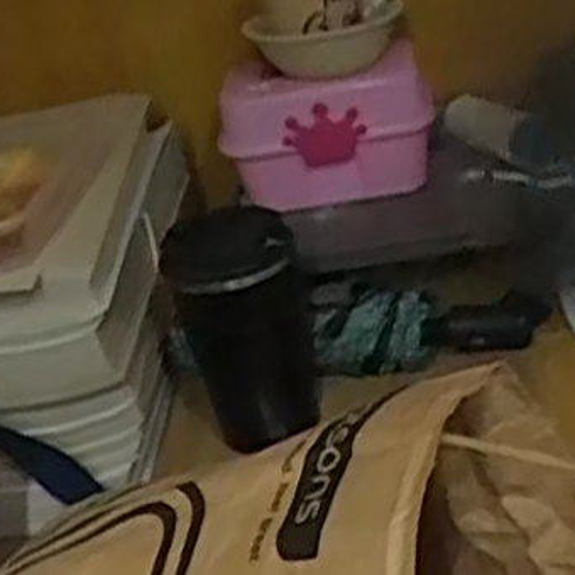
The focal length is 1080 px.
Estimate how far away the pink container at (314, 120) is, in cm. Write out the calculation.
Opposite edges: (217, 146), (435, 111)
Real size: about 18.6 cm
Size in pixels = sqrt((435 - 217)^2 + (146 - 111)^2) = 221 px
Distance = focal length * real size / size in pixels = 1080 * 18.6 / 221 = 90.9 cm
